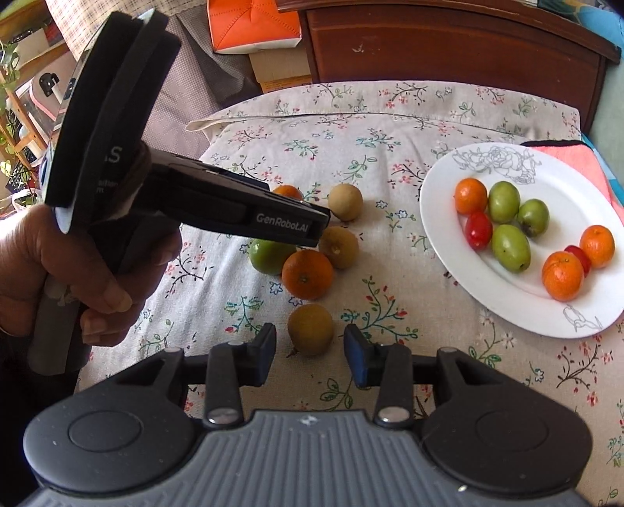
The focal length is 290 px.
(1) Give the range difference of the green fruit seen at 268,255 relative to the brown fruit seen at 310,328. Use a full sentence.
Solution: Seen from the camera, the green fruit seen at 268,255 lies further off than the brown fruit seen at 310,328 by about 4.1 centimetres.
(2) Can you tell if the spot at 482,48 is closer to the camera than the white plate seen at 440,211?
Solution: no
(3) Say which is more distant from the camera: the spot at 109,300 or the spot at 289,308. Use a full sentence.
Solution: Comparing how far the spot at 109,300 and the spot at 289,308 are from the camera, the farther is the spot at 289,308.
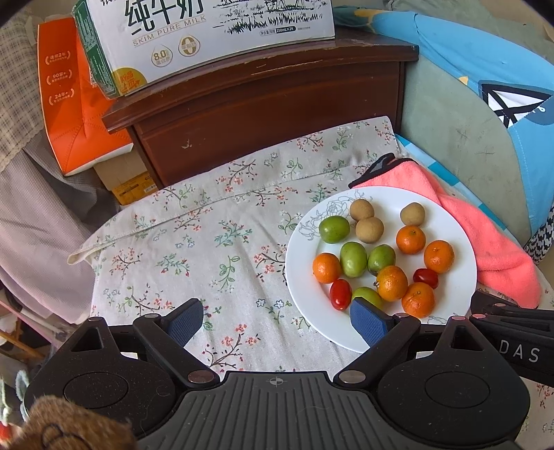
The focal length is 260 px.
(4) Give the range difference of the floral cloth seen at 194,235 relative to the white plate seen at 464,256. Use a full sentence.
Solution: Seen from the camera, the floral cloth seen at 194,235 lies further off than the white plate seen at 464,256 by about 11.2 centimetres.
(5) Say which is more distant from the camera: the spot at 408,393 or the skim milk carton seen at 208,38. Use a full sentence.
Solution: Comparing how far the spot at 408,393 and the skim milk carton seen at 208,38 are from the camera, the farther is the skim milk carton seen at 208,38.
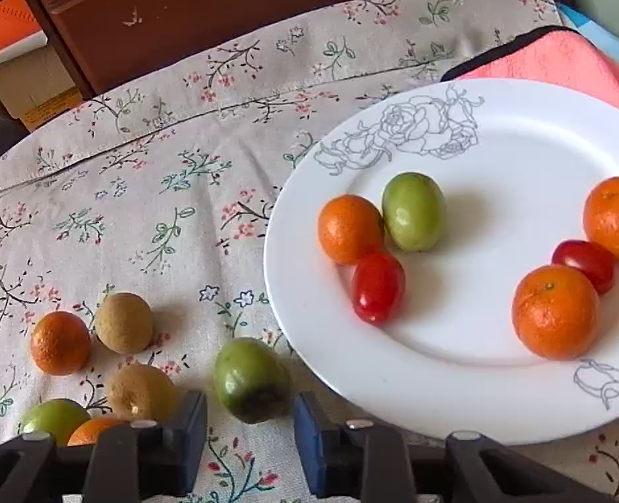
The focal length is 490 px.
(6) Give the range difference of the spot at 324,140 relative to the white plate seen at 503,391. Use a full sentence.
Solution: Seen from the camera, the spot at 324,140 lies further off than the white plate seen at 503,391 by about 11.0 centimetres.
(7) Say which is more distant from the camera: the spot at 133,248 or the dark-spotted green fruit seen at 252,379. Use a full sentence.
Solution: Comparing how far the spot at 133,248 and the dark-spotted green fruit seen at 252,379 are from the camera, the farther is the spot at 133,248.
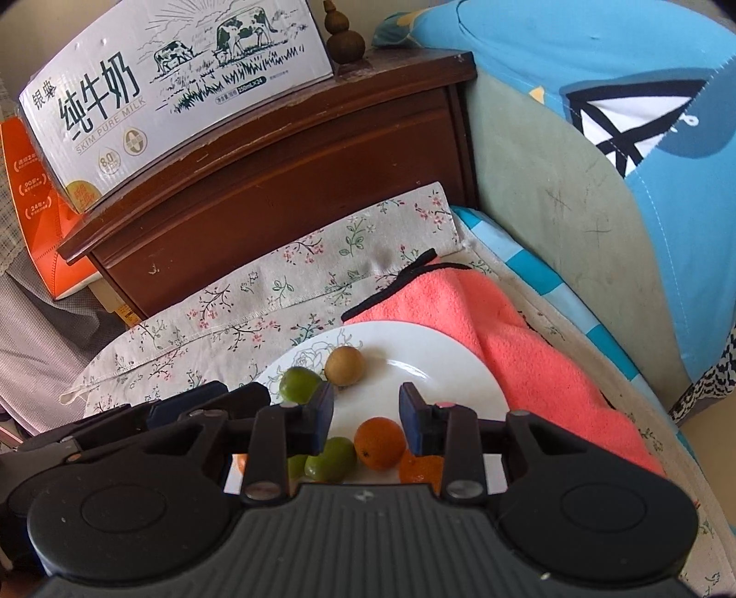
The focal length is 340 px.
(8) Give the range difference of the small orange seen at 379,442 relative to the spot at 155,440. Use a full sentence.
Solution: Seen from the camera, the small orange seen at 379,442 lies further off than the spot at 155,440 by about 11.0 centimetres.
(9) Say which is more distant from the camera: the small brown gourd ornament seen at 343,39 or the coral towel seen at 520,349. Use a full sentence.
Solution: Comparing how far the small brown gourd ornament seen at 343,39 and the coral towel seen at 520,349 are from the camera, the farther is the small brown gourd ornament.
